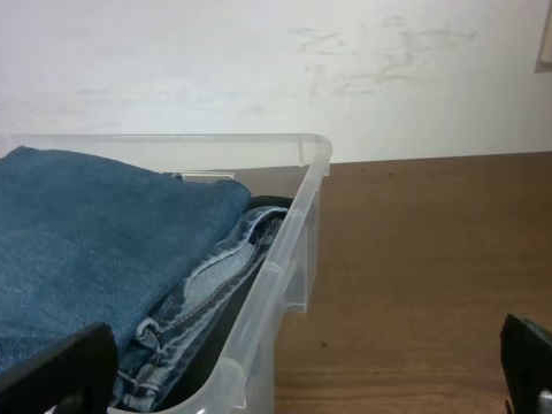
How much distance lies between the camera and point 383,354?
11.45 inches

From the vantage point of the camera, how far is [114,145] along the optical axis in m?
0.40

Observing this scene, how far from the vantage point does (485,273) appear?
360 millimetres

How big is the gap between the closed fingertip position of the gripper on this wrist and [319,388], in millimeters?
205

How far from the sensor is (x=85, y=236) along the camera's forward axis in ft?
0.81

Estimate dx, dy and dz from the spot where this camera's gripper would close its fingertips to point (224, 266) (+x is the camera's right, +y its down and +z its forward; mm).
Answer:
(-36, 2, 139)

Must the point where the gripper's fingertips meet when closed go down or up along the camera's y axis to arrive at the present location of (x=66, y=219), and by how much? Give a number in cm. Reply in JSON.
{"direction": "up", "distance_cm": 2.6}

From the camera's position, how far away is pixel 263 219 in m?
0.25

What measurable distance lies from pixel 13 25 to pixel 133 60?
6.91 inches

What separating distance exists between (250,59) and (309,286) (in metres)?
0.36

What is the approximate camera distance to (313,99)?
1.877ft

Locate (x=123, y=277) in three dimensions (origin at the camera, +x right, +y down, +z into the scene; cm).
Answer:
(-8.6, 4.0, 21.4)

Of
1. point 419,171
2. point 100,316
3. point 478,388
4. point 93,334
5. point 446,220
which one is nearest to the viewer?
point 93,334

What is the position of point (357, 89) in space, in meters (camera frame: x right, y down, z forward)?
(0.123, -0.178, 0.558)

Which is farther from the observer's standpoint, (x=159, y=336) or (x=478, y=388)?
(x=478, y=388)

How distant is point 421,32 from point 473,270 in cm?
34.1

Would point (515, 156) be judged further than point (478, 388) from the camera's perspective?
Yes

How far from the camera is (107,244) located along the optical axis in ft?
0.78

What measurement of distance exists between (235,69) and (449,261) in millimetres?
399

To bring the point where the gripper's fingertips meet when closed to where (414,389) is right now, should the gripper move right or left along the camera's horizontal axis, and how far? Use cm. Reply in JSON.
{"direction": "right", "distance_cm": 9.6}

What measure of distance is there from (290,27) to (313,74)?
7.3 cm

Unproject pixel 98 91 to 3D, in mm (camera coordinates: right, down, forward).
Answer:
(-278, -182, 596)

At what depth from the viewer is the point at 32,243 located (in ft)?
0.82

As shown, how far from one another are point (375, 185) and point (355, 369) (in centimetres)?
31.4

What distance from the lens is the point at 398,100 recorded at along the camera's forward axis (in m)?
0.56

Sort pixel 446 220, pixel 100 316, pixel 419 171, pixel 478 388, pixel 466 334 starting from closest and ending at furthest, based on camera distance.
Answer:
pixel 100 316 → pixel 478 388 → pixel 466 334 → pixel 446 220 → pixel 419 171

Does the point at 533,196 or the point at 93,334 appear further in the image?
the point at 533,196
